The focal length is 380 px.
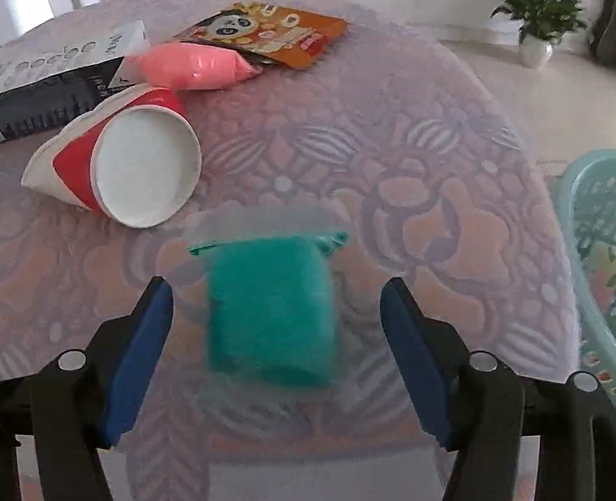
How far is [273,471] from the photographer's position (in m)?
0.105

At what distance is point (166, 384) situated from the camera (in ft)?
0.393

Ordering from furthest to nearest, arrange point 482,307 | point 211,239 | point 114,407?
1. point 211,239
2. point 482,307
3. point 114,407

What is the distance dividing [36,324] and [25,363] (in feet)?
0.059

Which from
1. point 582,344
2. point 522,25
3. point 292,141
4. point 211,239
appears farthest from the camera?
point 522,25

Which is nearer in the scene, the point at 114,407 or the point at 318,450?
the point at 114,407

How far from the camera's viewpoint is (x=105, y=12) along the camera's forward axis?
0.961 feet

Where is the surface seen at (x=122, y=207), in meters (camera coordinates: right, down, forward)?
(-0.072, -0.015, 0.137)

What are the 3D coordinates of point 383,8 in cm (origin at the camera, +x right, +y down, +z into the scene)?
(37.4, -109.7, 148.8)

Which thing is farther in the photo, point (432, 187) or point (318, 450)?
point (432, 187)

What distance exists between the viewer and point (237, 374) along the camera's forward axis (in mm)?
121

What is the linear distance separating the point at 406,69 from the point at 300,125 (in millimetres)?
84

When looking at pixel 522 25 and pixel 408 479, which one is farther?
pixel 522 25

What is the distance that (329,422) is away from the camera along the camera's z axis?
0.113 m

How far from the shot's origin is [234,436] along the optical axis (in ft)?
0.365

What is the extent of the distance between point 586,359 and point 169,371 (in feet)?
0.833

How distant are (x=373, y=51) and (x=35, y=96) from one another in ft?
0.714

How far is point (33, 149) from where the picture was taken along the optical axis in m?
0.187

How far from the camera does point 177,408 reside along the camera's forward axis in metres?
0.116

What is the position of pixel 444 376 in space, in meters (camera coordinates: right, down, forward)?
(0.030, 0.028, 0.076)

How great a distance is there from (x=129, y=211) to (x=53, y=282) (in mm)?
50

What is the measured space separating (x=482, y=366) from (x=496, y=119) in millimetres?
159

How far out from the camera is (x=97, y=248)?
5.87 inches
